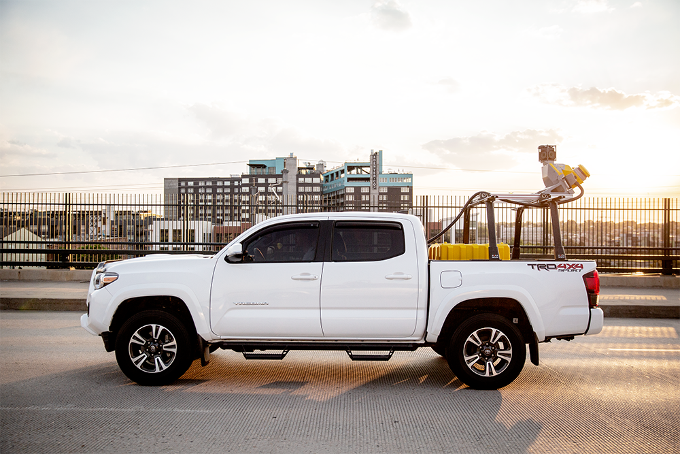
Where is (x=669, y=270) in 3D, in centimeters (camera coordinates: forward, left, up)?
(1667, -1081, -143)

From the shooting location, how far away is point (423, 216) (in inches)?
675

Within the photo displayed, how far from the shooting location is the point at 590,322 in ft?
18.4

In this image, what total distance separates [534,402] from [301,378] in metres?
2.60

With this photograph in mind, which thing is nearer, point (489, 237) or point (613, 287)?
point (489, 237)

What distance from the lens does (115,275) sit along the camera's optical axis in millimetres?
5805

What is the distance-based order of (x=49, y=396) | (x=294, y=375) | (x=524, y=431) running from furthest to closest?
(x=294, y=375)
(x=49, y=396)
(x=524, y=431)

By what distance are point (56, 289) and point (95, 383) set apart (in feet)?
32.5

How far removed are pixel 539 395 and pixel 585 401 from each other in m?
0.44

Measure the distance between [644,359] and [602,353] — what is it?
555mm

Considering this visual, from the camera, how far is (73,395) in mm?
5340

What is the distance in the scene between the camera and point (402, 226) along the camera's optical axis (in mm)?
5879

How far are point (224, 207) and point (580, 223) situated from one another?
12.0 metres

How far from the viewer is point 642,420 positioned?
4711 mm

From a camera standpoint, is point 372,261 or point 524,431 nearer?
point 524,431

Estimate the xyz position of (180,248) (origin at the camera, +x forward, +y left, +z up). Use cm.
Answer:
(1745, 548, -72)

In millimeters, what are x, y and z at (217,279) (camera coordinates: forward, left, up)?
(5676, 1371, -585)

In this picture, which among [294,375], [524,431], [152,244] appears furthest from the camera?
[152,244]

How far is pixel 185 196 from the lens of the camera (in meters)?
16.5

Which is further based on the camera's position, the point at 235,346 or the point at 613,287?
the point at 613,287

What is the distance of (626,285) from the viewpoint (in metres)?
16.2

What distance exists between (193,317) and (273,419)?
1.59 m

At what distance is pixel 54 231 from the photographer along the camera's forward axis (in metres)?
17.6
